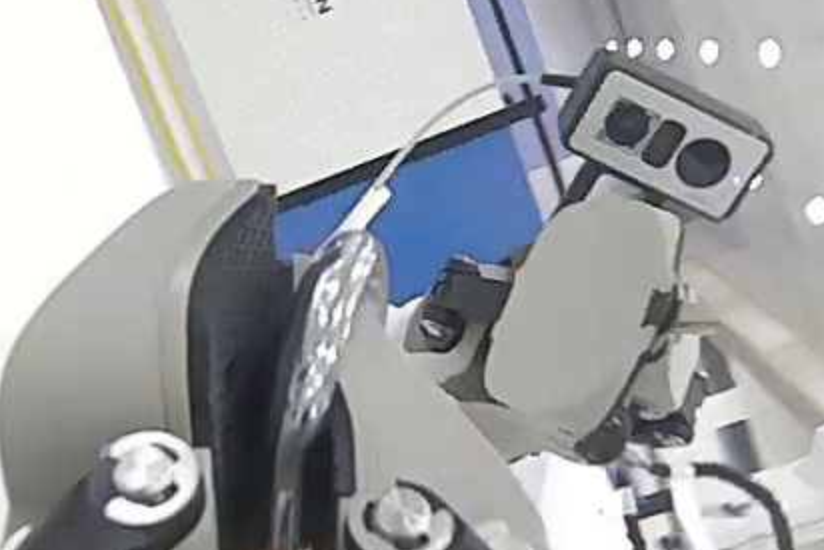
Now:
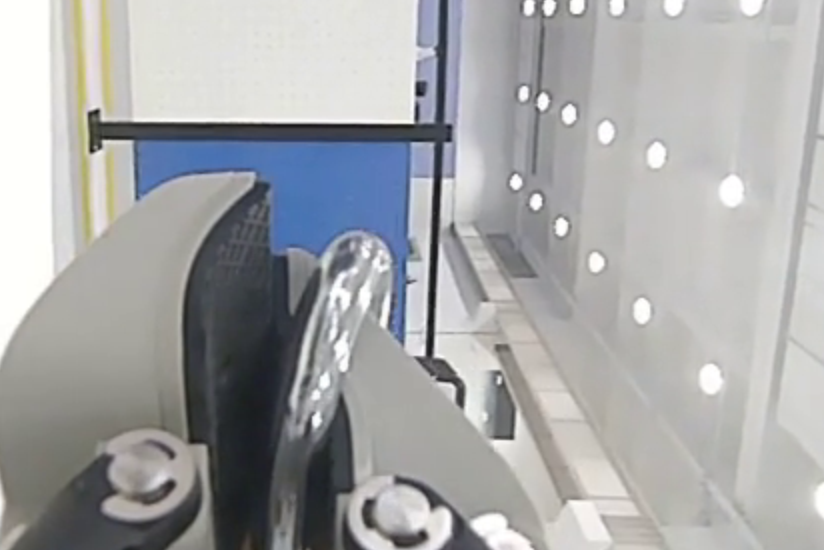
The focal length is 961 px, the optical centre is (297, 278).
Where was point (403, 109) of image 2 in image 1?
[490, 100]
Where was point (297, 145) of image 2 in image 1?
[402, 168]
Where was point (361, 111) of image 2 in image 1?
[451, 116]
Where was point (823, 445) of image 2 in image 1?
out of view
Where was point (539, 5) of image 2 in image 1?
out of view
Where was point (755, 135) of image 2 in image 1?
out of view
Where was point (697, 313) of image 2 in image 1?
out of view
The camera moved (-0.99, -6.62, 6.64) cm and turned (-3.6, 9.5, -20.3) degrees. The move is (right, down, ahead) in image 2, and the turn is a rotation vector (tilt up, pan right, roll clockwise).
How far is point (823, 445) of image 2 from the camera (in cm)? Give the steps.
In image 1: out of view, so can't triangulate
Estimated depth ≈ 536.7 cm
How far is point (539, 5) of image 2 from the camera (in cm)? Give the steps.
In image 1: out of view, so can't triangulate
Estimated depth ≈ 720.5 cm
